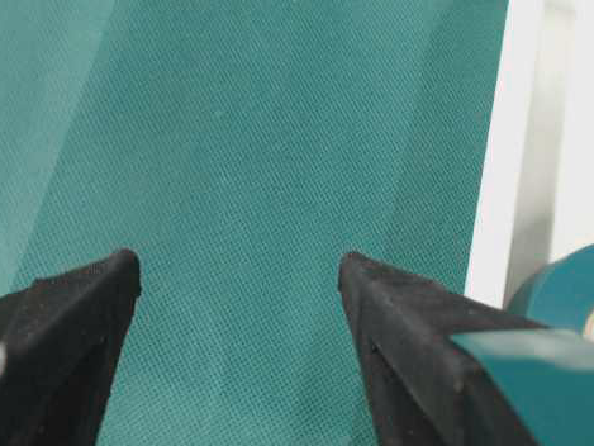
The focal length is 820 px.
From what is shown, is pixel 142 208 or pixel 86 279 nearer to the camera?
pixel 86 279

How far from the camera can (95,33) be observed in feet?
0.889

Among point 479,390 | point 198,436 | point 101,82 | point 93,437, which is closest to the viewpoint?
point 479,390

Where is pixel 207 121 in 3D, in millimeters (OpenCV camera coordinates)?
(-29, -33, 269)

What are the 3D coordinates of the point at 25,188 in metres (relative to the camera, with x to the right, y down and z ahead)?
(-0.084, -0.011, 0.251)

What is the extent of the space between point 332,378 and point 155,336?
0.182 ft

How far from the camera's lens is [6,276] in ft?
0.793

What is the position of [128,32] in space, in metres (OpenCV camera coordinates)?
(-0.056, -0.063, 0.273)

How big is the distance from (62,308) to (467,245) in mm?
183

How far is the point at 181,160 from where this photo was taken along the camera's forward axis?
0.863ft

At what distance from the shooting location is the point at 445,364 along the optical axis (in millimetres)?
96

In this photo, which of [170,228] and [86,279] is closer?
[86,279]

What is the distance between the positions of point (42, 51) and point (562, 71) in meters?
0.180

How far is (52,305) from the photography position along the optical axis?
0.113m

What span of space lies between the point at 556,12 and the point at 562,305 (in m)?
0.117

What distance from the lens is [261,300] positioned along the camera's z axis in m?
0.254

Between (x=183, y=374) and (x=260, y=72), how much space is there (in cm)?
10.4

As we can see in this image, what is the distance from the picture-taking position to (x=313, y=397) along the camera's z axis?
0.248m

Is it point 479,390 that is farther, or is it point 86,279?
point 86,279

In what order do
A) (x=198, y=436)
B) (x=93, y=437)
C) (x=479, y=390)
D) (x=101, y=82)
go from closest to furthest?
1. (x=479, y=390)
2. (x=93, y=437)
3. (x=198, y=436)
4. (x=101, y=82)

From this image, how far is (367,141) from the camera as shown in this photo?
27.7 centimetres

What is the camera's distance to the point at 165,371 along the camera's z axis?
9.53 inches

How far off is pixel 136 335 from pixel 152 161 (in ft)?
0.184
